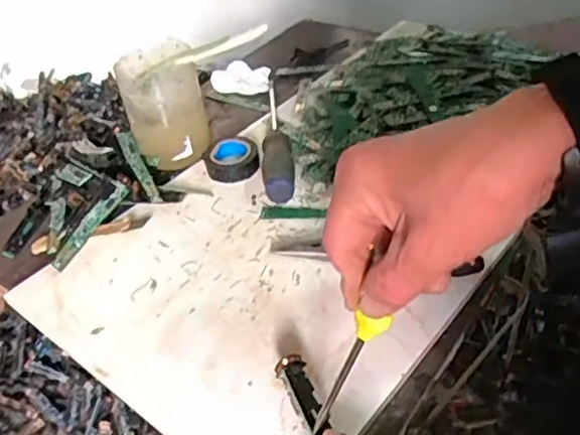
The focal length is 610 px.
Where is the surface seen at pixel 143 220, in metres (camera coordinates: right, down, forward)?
(-0.126, 0.002, 0.528)

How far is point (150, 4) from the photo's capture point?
4.344 ft

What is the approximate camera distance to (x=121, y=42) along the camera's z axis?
4.531ft

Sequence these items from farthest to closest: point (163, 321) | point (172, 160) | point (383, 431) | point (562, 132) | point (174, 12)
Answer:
point (174, 12), point (172, 160), point (163, 321), point (383, 431), point (562, 132)

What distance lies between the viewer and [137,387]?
0.413 m

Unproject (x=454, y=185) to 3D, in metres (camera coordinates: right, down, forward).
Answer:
(0.068, -0.013, 0.253)

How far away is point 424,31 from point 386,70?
158mm

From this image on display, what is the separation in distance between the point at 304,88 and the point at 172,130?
0.544 ft

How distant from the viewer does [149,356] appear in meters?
0.429

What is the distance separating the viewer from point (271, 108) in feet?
2.133

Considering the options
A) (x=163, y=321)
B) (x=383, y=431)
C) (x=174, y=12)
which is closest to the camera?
(x=383, y=431)

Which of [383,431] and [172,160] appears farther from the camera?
[172,160]

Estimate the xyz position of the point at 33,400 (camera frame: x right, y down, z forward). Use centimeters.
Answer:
(-36.8, 26.2, 88.2)

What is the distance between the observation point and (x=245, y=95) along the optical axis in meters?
0.701

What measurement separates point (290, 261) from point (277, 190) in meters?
0.069

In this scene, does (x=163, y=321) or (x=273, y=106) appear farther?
(x=273, y=106)

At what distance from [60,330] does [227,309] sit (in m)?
0.123

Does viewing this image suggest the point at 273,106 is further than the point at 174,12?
No

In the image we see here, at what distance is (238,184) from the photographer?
1.861 ft

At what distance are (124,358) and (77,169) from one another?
195 millimetres

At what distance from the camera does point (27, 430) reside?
2.880 ft

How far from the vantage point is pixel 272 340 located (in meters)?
0.428

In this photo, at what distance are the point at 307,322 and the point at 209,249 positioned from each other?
114mm
